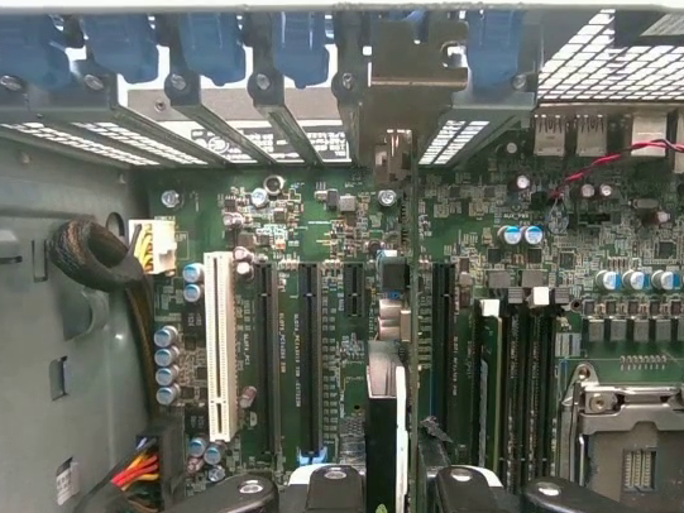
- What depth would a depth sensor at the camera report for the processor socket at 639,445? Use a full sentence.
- Seen from the camera, the processor socket at 639,445 lies at a depth of 8.8 inches.
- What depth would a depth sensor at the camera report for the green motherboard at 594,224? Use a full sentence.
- Seen from the camera, the green motherboard at 594,224 lies at a depth of 8.7 inches.
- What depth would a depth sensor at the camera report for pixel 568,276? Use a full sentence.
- Seen from the camera, pixel 568,276 lies at a depth of 8.9 inches.
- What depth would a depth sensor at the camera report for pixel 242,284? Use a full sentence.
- Seen from the camera, pixel 242,284 lies at a depth of 9.2 inches.
